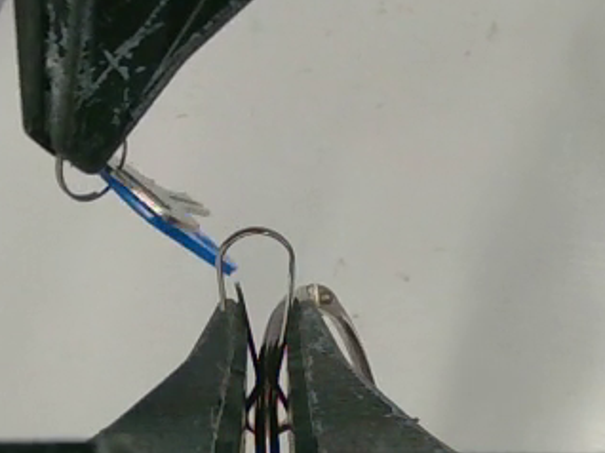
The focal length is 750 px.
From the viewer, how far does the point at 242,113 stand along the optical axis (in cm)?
61.5

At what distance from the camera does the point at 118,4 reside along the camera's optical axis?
0.406 ft

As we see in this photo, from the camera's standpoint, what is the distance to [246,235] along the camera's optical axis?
1.840 ft

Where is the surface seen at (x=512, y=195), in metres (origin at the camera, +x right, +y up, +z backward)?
(0.140, 0.021, -0.504)

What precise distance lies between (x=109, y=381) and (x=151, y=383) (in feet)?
0.126

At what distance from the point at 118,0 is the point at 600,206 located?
420 mm

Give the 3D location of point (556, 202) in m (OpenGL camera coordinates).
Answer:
(0.165, 0.015, -0.491)

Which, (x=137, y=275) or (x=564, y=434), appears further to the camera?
(x=137, y=275)

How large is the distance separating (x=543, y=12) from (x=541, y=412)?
287mm

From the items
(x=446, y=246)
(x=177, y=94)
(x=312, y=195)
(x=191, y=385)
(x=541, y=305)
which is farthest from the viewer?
(x=177, y=94)

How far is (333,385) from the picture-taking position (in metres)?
0.099

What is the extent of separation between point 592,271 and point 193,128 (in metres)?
0.335

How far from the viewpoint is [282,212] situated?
0.565m

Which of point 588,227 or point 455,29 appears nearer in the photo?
point 588,227

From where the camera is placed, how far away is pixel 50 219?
2.131ft

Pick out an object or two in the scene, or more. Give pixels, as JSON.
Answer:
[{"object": "thin silver keyring", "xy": [263, 246]}, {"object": "blue-headed key", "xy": [160, 206]}]

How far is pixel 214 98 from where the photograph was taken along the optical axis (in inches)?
24.92

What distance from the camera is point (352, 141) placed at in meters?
0.566
